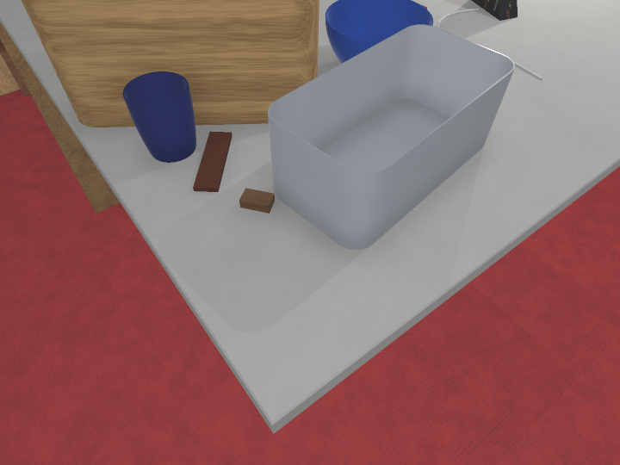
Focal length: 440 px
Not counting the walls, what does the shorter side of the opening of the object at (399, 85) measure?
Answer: approx. 15.2 centimetres
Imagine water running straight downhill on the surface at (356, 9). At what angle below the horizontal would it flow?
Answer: approx. 76 deg
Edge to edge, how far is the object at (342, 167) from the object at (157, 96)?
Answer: approx. 12.3 centimetres
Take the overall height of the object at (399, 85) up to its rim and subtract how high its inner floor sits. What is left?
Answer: approx. 11.6 centimetres
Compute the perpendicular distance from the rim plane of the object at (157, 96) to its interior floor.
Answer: approx. 8.4 centimetres
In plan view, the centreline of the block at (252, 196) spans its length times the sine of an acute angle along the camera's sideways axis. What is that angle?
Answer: approx. 76 deg
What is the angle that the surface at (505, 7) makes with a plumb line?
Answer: approx. 32 deg
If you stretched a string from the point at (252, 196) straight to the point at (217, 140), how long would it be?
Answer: approx. 12.9 centimetres
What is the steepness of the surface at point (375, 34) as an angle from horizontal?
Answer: approx. 58 deg
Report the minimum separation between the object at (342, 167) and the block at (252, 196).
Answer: approx. 0.5 centimetres
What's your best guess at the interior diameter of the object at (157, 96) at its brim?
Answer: approx. 7.5 centimetres
